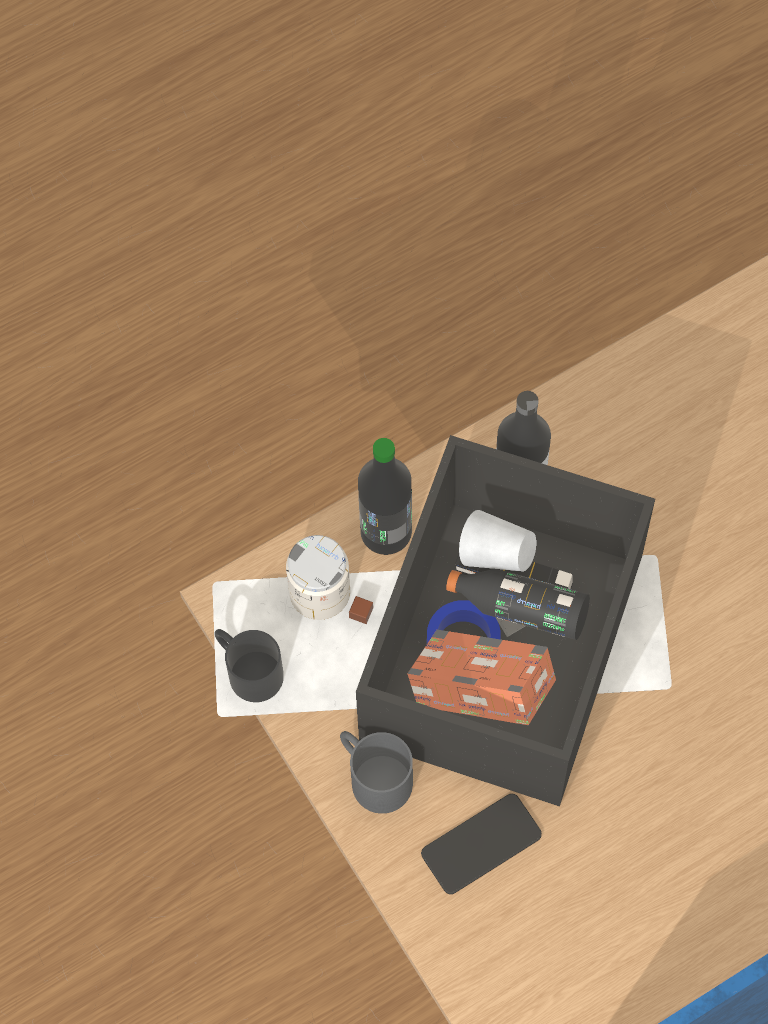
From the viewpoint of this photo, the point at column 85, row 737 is 14 ft away.
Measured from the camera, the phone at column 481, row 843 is 11 ft away.
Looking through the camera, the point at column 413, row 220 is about 15 ft away.
